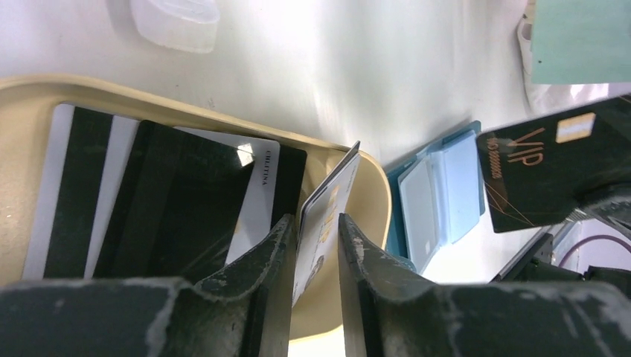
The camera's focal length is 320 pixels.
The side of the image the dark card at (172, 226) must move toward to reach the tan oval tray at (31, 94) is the left.
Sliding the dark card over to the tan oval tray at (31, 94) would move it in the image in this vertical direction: up.
